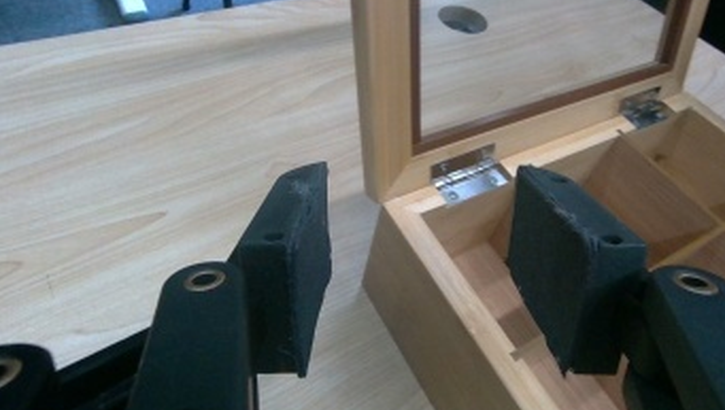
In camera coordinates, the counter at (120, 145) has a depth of 11.7 inches.
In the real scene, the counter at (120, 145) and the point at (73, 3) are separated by 56.0 inches, point to point.
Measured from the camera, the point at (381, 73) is 6.9 inches away.
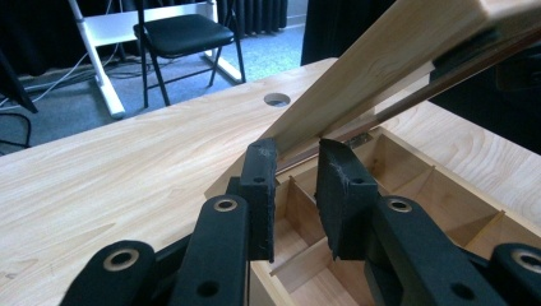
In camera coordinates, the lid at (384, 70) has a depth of 2.9 inches.
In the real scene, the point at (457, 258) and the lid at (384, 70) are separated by 1.9 inches, point to point.
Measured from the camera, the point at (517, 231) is 9.6 inches away.
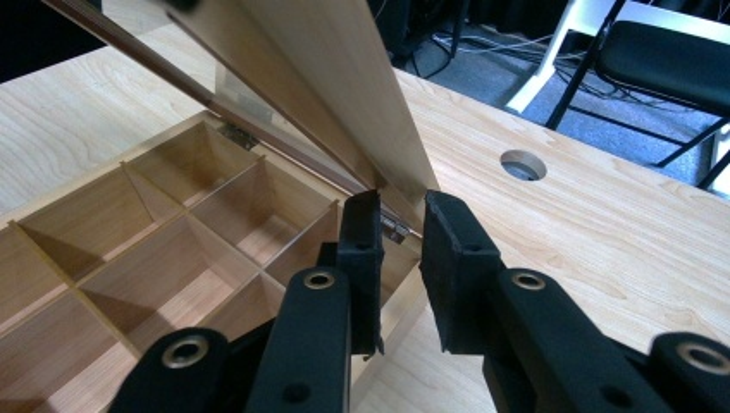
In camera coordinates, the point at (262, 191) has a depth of 11.6 inches.
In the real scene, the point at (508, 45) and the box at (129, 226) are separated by 80.6 inches, point to point.
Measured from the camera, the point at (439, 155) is 15.9 inches away.
